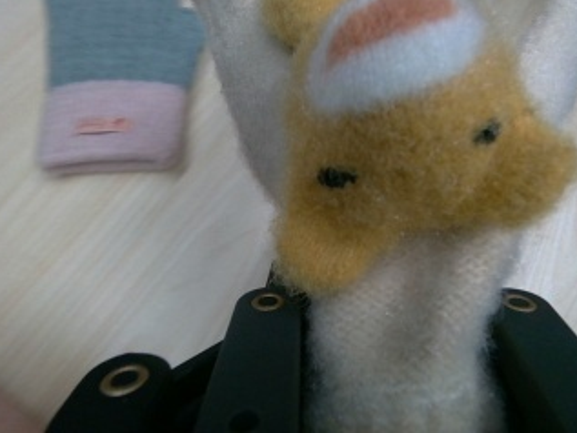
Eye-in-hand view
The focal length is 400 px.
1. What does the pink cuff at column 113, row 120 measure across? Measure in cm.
5.5 cm
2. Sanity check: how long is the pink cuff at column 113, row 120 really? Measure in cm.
7.7 cm
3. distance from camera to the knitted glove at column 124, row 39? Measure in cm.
25.2 cm
